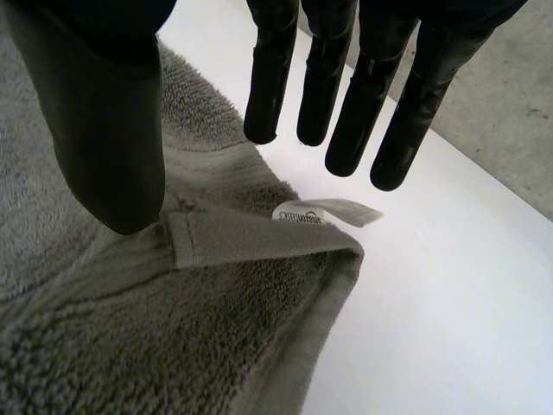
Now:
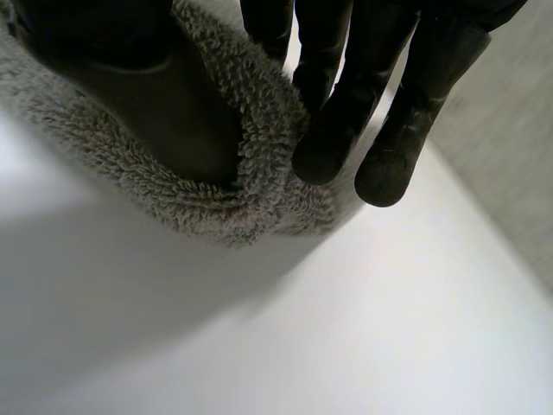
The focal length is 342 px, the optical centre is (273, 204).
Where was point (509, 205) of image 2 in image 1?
[507, 119]
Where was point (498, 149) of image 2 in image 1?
[481, 66]
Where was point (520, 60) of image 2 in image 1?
out of view
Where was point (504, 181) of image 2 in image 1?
[496, 96]
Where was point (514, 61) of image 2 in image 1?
out of view
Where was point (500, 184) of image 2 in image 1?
[493, 101]
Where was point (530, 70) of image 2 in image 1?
out of view
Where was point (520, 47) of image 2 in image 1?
out of view
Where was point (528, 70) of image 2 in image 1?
out of view
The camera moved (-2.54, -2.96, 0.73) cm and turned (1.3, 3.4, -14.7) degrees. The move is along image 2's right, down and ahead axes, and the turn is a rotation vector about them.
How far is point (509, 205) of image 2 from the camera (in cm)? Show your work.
Match in image 1: (507, 119)
Lens distortion: small
With the camera's turn undone = (507, 119) rotated by (-1.3, -3.4, 14.7) degrees = (490, 187)
Parallax in x = 490 - 509 = -19 px
Pixels from centre = 490 - 273 = 217 px
Depth = (focal length × move right - pixels from centre × move ahead) / parallax = (342 × (-2.54) - 217 × 0.73) / (-19) = (-868.68 - 158.41) / (-19) = -1027.09 / (-19) = 54.1 cm
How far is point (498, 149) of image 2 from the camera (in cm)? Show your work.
Match in image 1: (481, 66)
Lens distortion: small
With the camera's turn undone = (481, 66) rotated by (-1.3, -3.4, 14.7) degrees = (479, 132)
Parallax in x = 479 - 498 = -19 px
Pixels from centre = 479 - 273 = 206 px
Depth = (focal length × move right - pixels from centre × move ahead) / parallax = (342 × (-2.54) - 206 × 0.73) / (-19) = (-868.68 - 150.38) / (-19) = -1019.06 / (-19) = 53.6 cm
